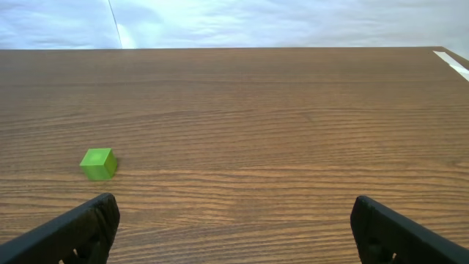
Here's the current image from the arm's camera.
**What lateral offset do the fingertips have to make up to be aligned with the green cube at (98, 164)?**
left: 154 millimeters

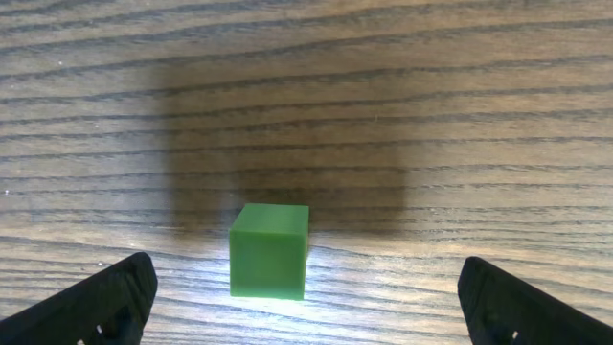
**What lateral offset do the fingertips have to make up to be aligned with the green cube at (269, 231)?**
left: 12 millimeters

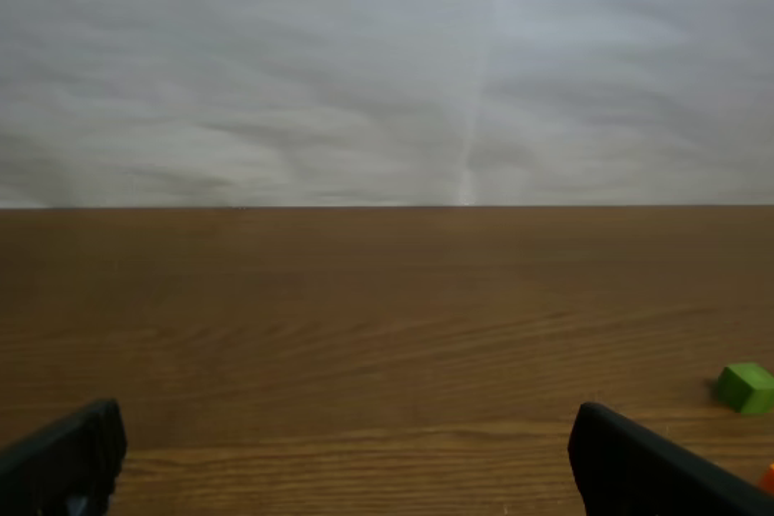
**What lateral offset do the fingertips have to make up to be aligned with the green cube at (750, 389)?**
right: 286 millimeters

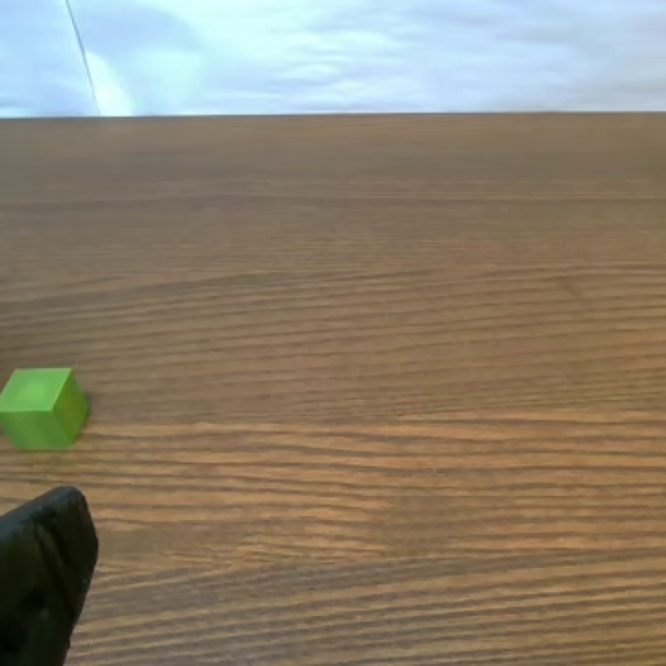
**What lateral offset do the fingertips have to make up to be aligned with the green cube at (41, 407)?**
left: 155 millimeters

